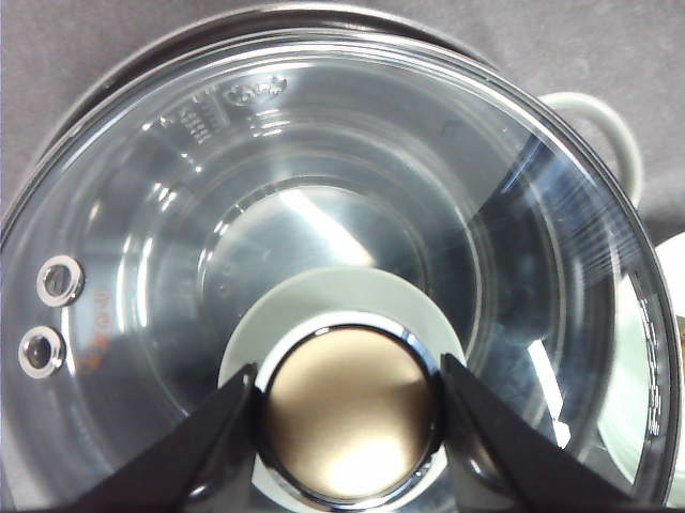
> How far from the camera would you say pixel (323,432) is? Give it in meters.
0.093m from the camera.
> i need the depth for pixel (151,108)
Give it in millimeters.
I'd estimate 176mm.
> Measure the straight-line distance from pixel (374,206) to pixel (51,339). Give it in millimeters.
That's roughly 173mm.
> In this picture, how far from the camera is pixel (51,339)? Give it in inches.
Roughly 7.3in.
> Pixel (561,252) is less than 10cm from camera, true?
no
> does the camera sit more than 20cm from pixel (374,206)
yes
